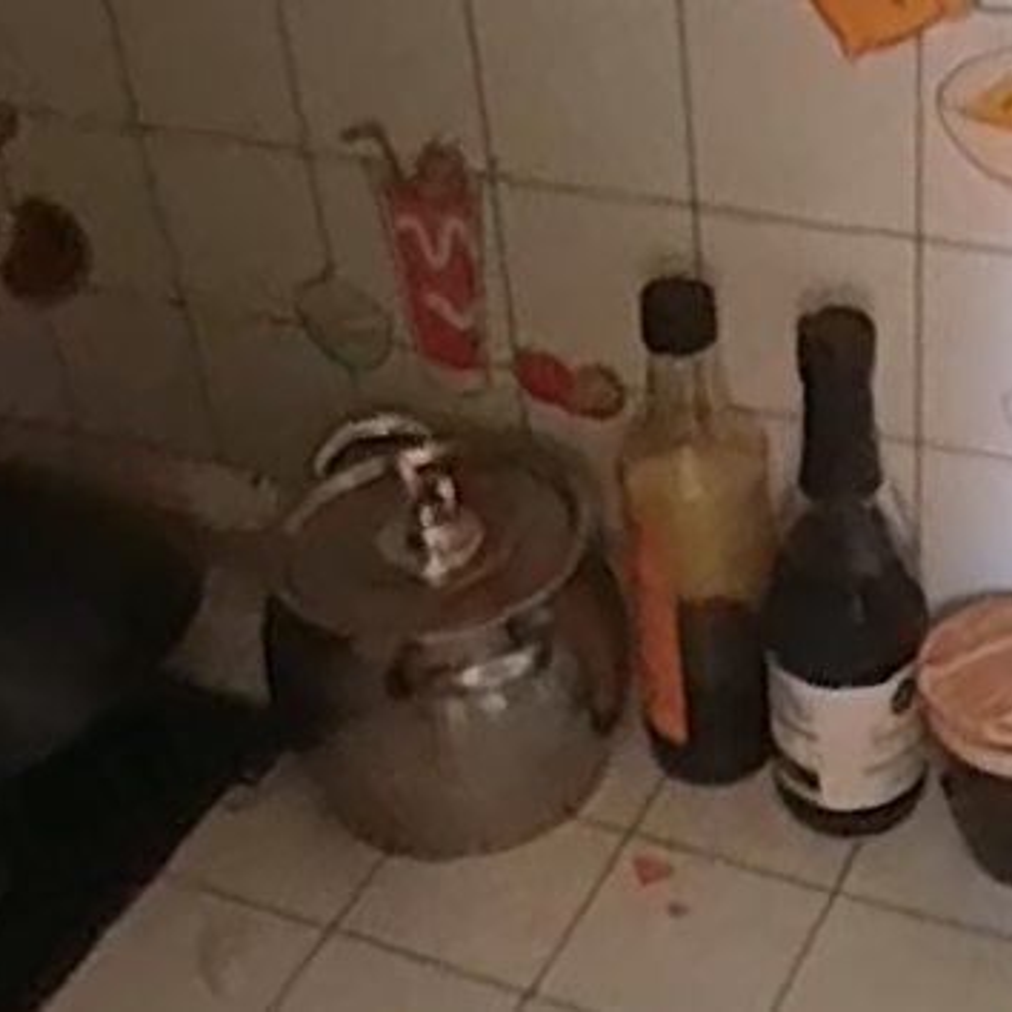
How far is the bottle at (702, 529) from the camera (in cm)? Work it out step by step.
Opposite edges: (680, 274), (716, 784)
Real size: about 22.6 cm
Size in the image = sqrt((716 - 680)^2 + (784 - 274)^2) = 511 px
Focal length: about 1930 px
Depth = focal length * real size / size in the image = 1930 * 22.6 / 511 = 85.4 cm
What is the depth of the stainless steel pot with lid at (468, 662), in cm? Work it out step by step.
Opposite edges: (420, 419), (420, 859)
Real size: about 20.1 cm
Size in the image = 859 - 419 = 440 px
Depth = focal length * real size / size in the image = 1930 * 20.1 / 440 = 88.2 cm
